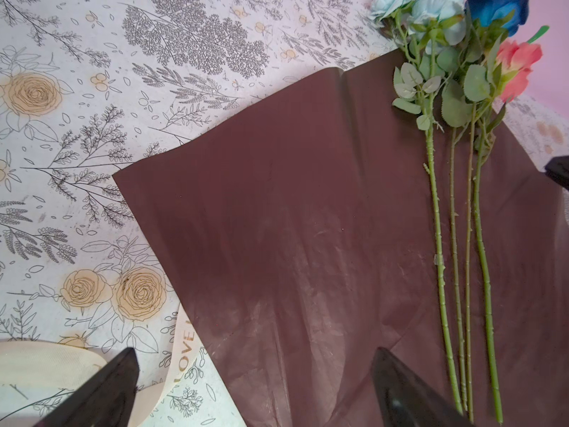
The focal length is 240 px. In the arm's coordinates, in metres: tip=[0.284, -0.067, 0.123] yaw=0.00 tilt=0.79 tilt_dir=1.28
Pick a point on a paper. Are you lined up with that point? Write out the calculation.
Paper: pixel (294, 222)
Spot straight below the gripper: (216, 328)
Gap right in the picture ≈ 0.074 m
Gap up in the picture ≈ 0.092 m
Picture right, in the arm's axes = (cos(yaw), sin(yaw)) = (cos(0.00), sin(0.00)) = (1.000, 0.000)
Picture up, in the arm's axes = (-sin(yaw), cos(yaw)) = (0.000, 1.000)
Move = gap right × picture right + gap up × picture up = 0.074 × (1.000, 0.000) + 0.092 × (0.000, 1.000) = (0.074, 0.092) m
Goal = tip + move = (0.284, -0.067) + (0.074, 0.092) = (0.358, 0.025) m
Length of the move = √(0.074² + 0.092²) = 0.118 m
Lined up (within 0.02 m)? 0.118 ≥ 0.02, so no
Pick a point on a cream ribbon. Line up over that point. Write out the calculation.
Cream ribbon: pixel (17, 366)
Spot straight below the gripper: (216, 328)
Gap right in the picture ≈ -0.133 m
Gap up in the picture ≈ -0.017 m
Picture right, in the arm's axes = (cos(yaw), sin(yaw)) = (cos(0.00), sin(0.00)) = (1.000, 0.000)
Picture up, in the arm's axes = (-sin(yaw), cos(yaw)) = (0.000, 1.000)
Move = gap right × picture right + gap up × picture up = -0.133 × (1.000, 0.000) + (-0.017) × (0.000, 1.000) = (-0.133, -0.017) m
Goal = tip + move = (0.284, -0.067) + (-0.133, -0.017) = (0.151, -0.084) m
Length of the move = √((-0.133)² + (-0.017)²) = 0.134 m
Already lined up (within 0.02 m)? 0.134 ≥ 0.02, so no
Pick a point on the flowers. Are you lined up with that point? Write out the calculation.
Flowers: pixel (437, 222)
Spot straight below the gripper: (216, 328)
Gap right in the picture ≈ 0.267 m
Gap up in the picture ≈ 0.106 m
Picture right, in the arm's axes = (cos(yaw), sin(yaw)) = (cos(0.00), sin(0.00)) = (1.000, 0.000)
Picture up, in the arm's axes = (-sin(yaw), cos(yaw)) = (0.000, 1.000)
Move = gap right × picture right + gap up × picture up = 0.267 × (1.000, 0.000) + 0.106 × (0.000, 1.000) = (0.267, 0.106) m
Goal = tip + move = (0.284, -0.067) + (0.267, 0.106) = (0.551, 0.039) m
Length of the move = √(0.267² + 0.106²) = 0.287 m
Lined up (within 0.02 m)? 0.287 ≥ 0.02, so no
